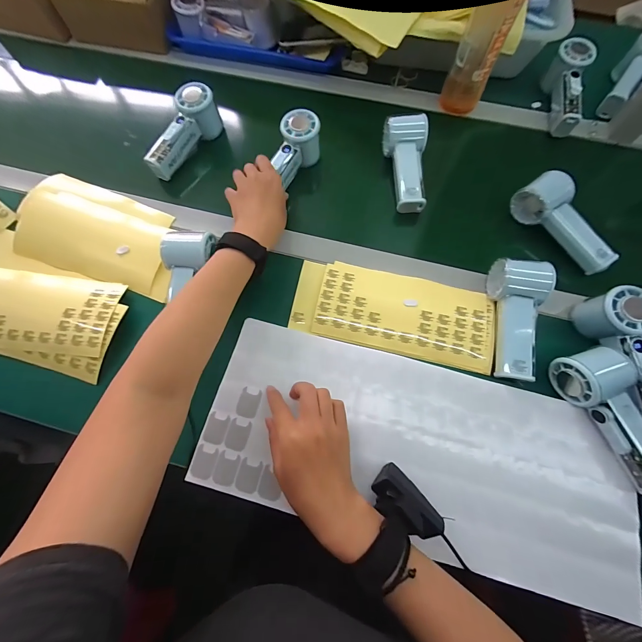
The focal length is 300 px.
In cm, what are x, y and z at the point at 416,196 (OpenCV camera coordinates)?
(14.0, -18.3, 44.0)

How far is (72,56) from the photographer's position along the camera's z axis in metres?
0.68

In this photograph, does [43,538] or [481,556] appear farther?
[481,556]

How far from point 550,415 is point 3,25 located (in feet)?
3.85

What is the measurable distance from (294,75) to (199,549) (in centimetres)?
90.0

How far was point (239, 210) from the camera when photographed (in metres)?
0.39

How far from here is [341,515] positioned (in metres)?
0.27

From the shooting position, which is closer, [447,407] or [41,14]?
[447,407]

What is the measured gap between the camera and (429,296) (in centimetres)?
40.0

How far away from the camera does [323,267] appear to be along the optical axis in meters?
0.42

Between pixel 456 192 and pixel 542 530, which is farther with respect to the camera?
pixel 456 192

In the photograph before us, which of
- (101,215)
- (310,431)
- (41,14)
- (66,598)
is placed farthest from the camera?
(41,14)

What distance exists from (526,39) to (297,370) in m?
0.65

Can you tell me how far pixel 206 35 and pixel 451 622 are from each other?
0.86 metres

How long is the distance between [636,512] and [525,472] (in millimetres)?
118

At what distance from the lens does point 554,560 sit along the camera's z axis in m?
0.31

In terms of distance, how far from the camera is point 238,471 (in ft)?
1.10

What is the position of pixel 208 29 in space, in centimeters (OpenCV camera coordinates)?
(-19.5, -50.9, 52.2)

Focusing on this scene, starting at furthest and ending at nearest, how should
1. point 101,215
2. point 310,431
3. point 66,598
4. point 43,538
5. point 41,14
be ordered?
point 41,14 > point 101,215 > point 310,431 > point 43,538 > point 66,598

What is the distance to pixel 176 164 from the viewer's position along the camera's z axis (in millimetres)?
477

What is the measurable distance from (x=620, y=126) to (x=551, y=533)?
60.4 centimetres

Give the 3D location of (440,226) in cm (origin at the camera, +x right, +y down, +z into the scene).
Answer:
(34.7, -27.5, 87.1)

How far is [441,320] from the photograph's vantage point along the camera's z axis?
387mm
